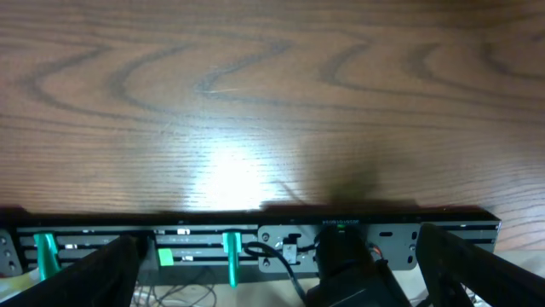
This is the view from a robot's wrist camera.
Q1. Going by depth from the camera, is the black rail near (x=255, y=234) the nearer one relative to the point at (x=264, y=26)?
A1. no

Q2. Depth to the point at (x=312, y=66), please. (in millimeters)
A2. 299 mm

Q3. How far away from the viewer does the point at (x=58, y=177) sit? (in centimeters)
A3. 33.5 cm

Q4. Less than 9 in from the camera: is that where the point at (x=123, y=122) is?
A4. no

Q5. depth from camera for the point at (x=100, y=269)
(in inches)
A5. 2.9 in

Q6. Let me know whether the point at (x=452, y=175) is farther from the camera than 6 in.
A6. yes

